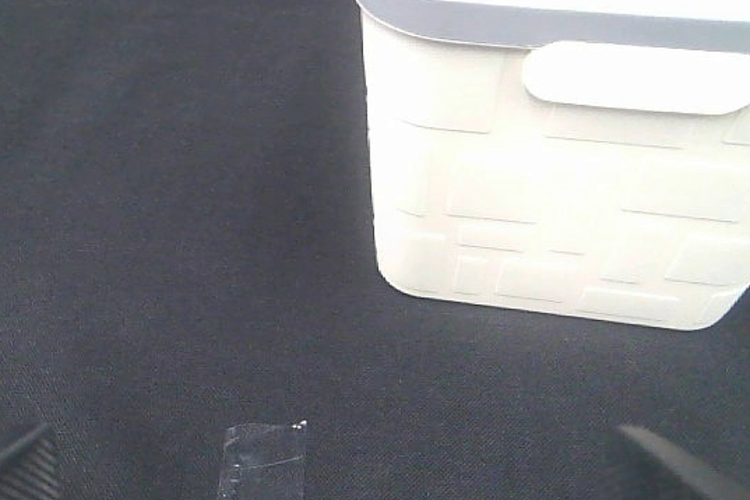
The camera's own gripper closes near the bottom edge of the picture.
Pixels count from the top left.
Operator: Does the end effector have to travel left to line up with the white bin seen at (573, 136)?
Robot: no
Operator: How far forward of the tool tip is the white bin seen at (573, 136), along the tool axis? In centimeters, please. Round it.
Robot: Around 20 centimeters forward.
